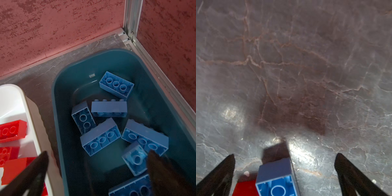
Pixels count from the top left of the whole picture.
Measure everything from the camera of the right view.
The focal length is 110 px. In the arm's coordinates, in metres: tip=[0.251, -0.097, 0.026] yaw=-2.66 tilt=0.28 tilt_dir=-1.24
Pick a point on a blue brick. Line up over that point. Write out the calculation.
Blue brick: pixel (276, 178)
Spot straight below the gripper: (282, 146)
Gap right in the picture ≈ -0.006 m
Gap up in the picture ≈ -0.012 m
Picture right, in the arm's axes = (cos(yaw), sin(yaw)) = (cos(-2.66), sin(-2.66)) = (-0.886, -0.463)
Picture up, in the arm's axes = (-sin(yaw), cos(yaw)) = (0.463, -0.886)
Move = gap right · picture right + gap up · picture up = -0.006 · (-0.886, -0.463) + (-0.012) · (0.463, -0.886) = (0.000, 0.013) m
Goal = tip + move = (0.251, -0.097) + (0.000, 0.013) = (0.251, -0.084) m
Length of the move = √(0.000² + 0.013²) = 0.013 m
Lined up before moving (within 0.02 m)? 0.013 < 0.02, so yes
